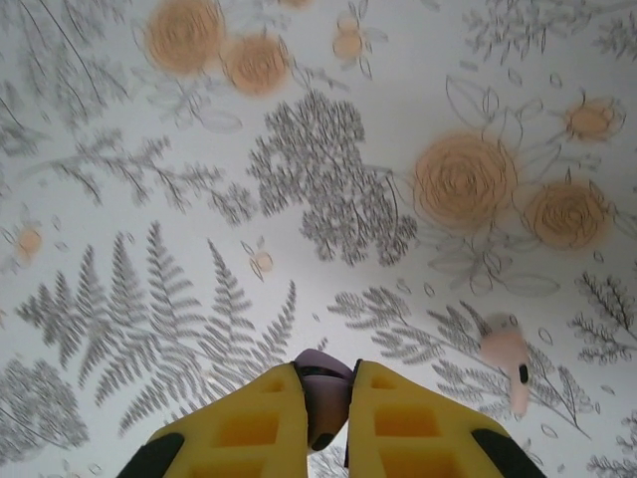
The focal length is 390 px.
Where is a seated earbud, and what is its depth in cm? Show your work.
Position in the image: (503, 349)
Edge pixels: (495, 332), (528, 397)
Size in the image = sqrt((528 - 495)^2 + (397 - 332)^2) = 73 px
Real size: about 2.6 cm
Depth = focal length * real size / size in the image = 390 * 2.6 / 73 = 13.9 cm
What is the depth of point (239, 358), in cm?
17.4
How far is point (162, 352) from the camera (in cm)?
18.1
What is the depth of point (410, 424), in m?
0.072
